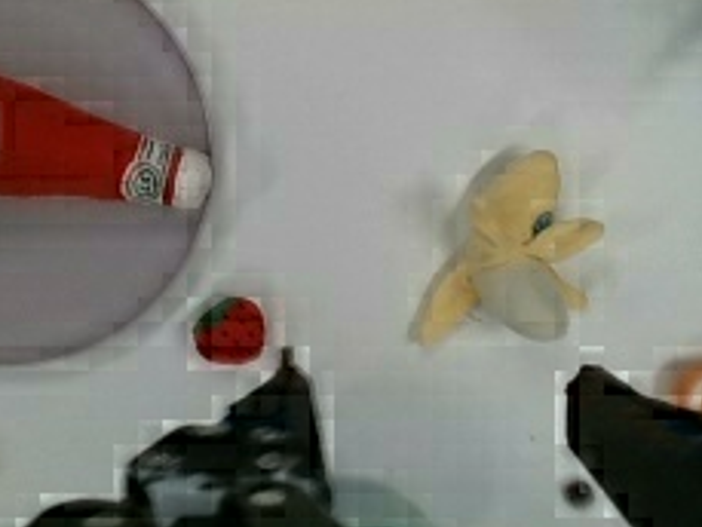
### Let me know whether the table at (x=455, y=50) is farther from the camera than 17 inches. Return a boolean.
True

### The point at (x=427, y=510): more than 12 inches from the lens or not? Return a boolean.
True

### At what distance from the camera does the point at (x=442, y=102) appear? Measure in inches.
22.5

